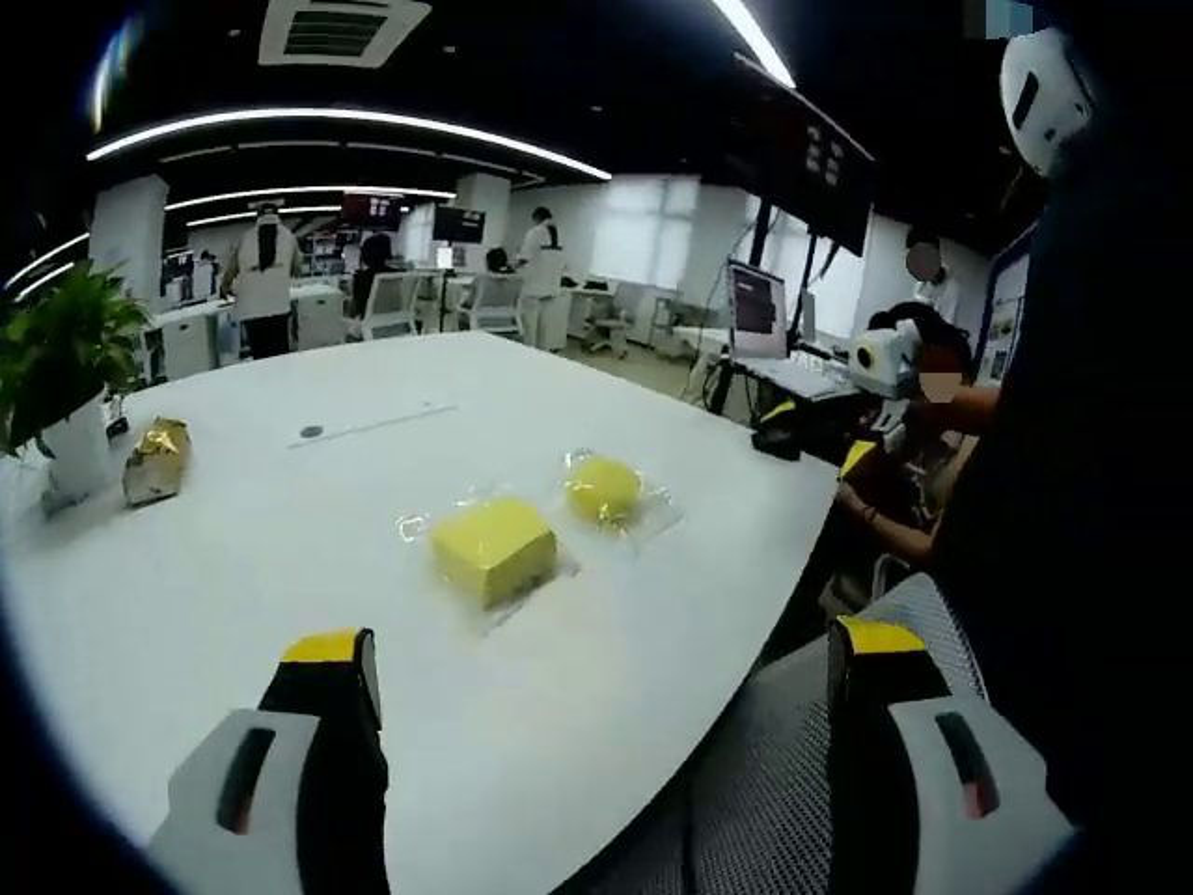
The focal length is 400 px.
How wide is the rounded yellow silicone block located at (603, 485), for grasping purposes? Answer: 7.8 cm.
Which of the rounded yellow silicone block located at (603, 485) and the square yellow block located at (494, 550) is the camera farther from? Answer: The rounded yellow silicone block.
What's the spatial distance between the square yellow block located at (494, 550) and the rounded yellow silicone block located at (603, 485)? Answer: 15.3 cm.
